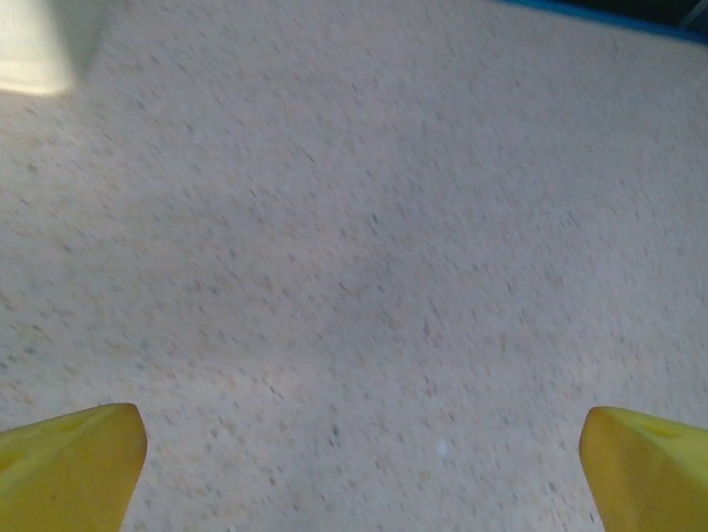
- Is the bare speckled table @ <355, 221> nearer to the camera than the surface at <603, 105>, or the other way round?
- The bare speckled table @ <355, 221>
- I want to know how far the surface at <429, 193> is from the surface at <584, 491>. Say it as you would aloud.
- Twenty-two centimetres
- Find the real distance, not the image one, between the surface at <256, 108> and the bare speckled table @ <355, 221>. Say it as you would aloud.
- Eleven centimetres
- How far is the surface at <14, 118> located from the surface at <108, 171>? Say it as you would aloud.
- Seven centimetres
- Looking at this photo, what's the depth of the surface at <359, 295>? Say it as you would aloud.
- Twenty-eight centimetres
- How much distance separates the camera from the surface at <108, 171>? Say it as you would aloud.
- Twenty-seven centimetres
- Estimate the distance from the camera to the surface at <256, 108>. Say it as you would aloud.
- Thirty-two centimetres
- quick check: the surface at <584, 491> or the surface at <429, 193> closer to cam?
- The surface at <584, 491>
